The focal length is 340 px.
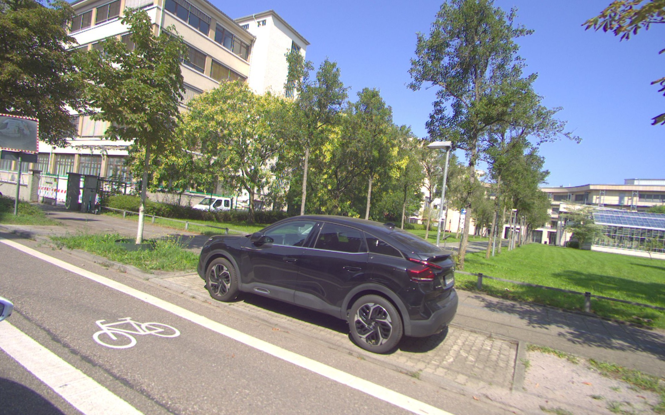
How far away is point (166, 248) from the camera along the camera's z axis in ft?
27.1

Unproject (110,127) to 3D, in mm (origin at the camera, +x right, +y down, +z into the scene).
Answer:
(-5155, -1987, 7888)

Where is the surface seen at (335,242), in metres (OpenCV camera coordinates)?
(0.02, 0.34, 4.66)

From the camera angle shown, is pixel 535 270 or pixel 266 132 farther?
pixel 266 132

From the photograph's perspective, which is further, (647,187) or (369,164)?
(647,187)

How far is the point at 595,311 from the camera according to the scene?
733 centimetres

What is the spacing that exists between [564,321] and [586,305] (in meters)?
1.32

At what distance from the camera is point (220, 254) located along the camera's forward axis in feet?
17.9

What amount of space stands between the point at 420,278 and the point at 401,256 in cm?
36

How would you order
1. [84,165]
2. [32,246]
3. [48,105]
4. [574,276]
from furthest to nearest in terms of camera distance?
[84,165]
[48,105]
[574,276]
[32,246]

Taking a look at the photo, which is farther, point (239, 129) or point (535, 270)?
point (239, 129)

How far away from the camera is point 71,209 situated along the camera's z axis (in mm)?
18383

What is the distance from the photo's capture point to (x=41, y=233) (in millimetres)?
9649

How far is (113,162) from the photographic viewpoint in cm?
3412

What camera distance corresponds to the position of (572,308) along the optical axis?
7296 mm

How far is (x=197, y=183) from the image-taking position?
18766 millimetres

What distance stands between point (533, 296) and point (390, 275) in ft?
18.1

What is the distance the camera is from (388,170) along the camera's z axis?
22.8 m

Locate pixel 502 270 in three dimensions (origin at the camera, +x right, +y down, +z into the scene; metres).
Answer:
(6.04, 1.86, 12.26)

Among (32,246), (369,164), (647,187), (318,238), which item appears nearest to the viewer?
(318,238)

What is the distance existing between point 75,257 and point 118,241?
7.06 ft

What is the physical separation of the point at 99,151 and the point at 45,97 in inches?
911

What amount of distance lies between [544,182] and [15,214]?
35.9 m
